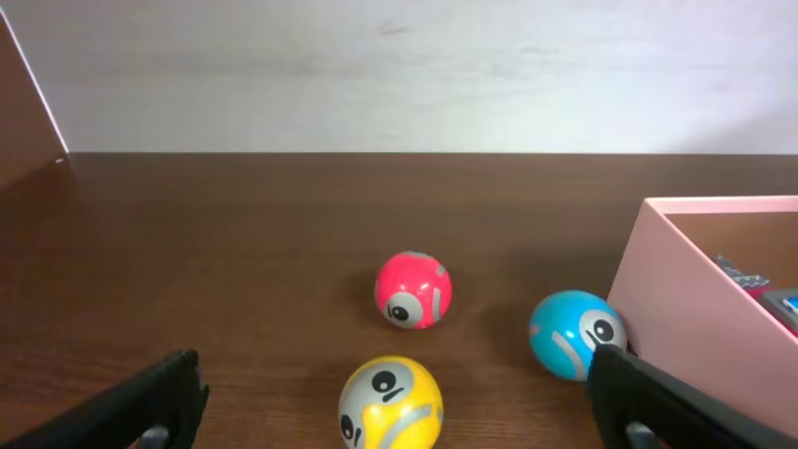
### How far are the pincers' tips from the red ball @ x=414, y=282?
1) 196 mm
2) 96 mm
1) 196 mm

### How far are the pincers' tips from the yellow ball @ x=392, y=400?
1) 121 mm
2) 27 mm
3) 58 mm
1) 121 mm

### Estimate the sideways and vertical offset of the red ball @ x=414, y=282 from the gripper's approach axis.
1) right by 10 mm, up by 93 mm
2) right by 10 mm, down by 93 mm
2) right by 10 mm, down by 93 mm

